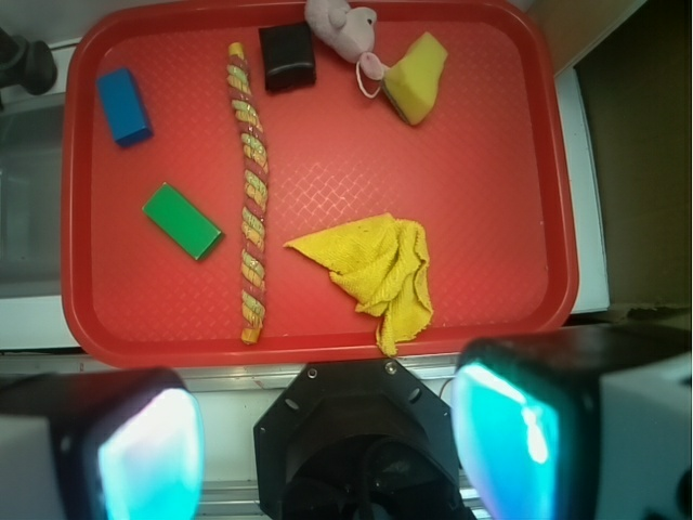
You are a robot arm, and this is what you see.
sensor-to-pixel (145, 239) distance (centimeters)	30.7
camera range to the yellow cloth (centimeters)	29.0
depth reading for pixel (373, 291) (centimeters)	29.1
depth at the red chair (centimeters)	No red chair visible
